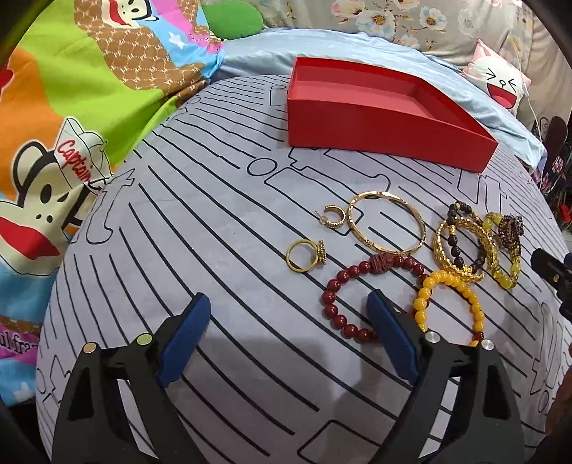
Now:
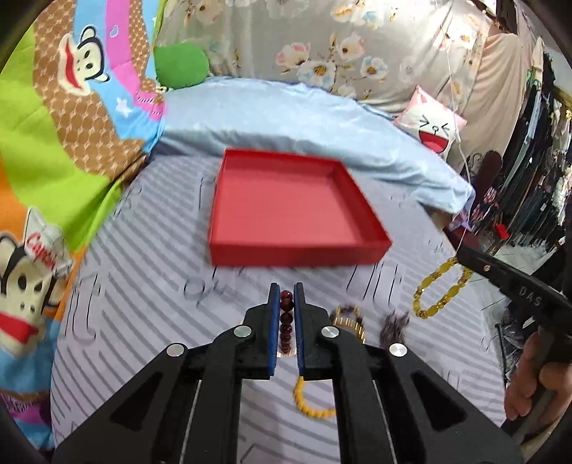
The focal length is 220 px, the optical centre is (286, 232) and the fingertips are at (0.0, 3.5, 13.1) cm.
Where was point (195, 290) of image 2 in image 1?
[264, 167]
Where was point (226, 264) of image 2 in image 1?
[307, 146]
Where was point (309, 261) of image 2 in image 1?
[408, 152]
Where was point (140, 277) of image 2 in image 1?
[191, 160]
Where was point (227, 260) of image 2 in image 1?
[308, 138]
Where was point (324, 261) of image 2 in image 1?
[425, 155]
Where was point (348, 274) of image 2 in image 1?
[454, 174]
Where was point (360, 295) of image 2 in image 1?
[473, 198]
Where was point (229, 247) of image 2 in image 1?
[314, 108]
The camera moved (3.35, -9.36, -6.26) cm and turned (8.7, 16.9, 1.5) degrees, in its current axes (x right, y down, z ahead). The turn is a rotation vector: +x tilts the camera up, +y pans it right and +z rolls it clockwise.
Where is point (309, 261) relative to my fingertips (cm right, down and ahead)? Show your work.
Match in image 1: (408, 152)
Lens distortion: too large to triangulate
Depth by eye ~ 27.8 cm
Right of the camera = (x - centre x) * depth / focal length = (309 - 286) * 27.8 / 220 = 2.9 cm
Down from the camera = (y - centre y) * depth / focal length = (261 - 232) * 27.8 / 220 = 3.7 cm
Offset = (right, down, depth) - fingertips = (2.9, 3.7, 27.8) - (0.0, 3.5, 13.1) = (2.9, 0.2, 14.7) cm
Between the fingers? no
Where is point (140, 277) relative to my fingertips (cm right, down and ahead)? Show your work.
Match in image 1: (191, 160)
Lens distortion: too large to triangulate
Depth by eye ~ 22.6 cm
Right of the camera ~ -18.2 cm
Down from the camera ~ 5.7 cm
Offset = (right, down, depth) - fingertips = (-18.2, 5.7, 22.6) - (0.0, 3.5, 13.1) = (-18.2, 2.2, 9.5) cm
Between the fingers? no
